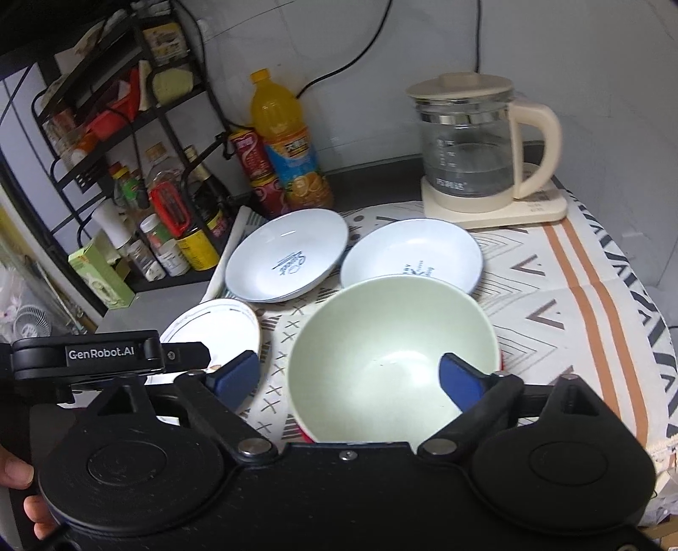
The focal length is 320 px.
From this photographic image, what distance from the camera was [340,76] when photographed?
46.8 centimetres

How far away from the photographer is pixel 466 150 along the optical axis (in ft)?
1.171

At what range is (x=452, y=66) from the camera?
42.8 cm

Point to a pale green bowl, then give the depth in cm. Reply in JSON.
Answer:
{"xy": [390, 356], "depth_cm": 28.9}

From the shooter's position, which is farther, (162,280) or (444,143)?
(162,280)

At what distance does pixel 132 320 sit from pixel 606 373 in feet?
2.571

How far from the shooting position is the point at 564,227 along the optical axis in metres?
0.380

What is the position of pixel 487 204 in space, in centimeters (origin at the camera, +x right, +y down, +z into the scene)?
(19.6, -10.5, 40.2)

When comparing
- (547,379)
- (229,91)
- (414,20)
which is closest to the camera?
(547,379)

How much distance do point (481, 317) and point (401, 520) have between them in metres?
0.196

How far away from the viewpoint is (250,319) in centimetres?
40.3

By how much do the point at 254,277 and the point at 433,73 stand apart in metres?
0.461

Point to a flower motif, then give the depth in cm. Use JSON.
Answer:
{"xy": [288, 264], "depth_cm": 49.5}

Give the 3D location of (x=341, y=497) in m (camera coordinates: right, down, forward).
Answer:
(-0.001, 0.037, 0.044)

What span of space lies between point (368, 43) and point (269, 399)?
1.803ft

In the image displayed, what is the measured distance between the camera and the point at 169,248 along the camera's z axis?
0.545m

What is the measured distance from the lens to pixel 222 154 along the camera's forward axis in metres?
0.541

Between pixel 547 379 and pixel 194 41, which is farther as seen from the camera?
pixel 194 41

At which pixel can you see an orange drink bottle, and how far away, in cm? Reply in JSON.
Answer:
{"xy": [288, 140], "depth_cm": 47.5}

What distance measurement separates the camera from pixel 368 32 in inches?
15.84
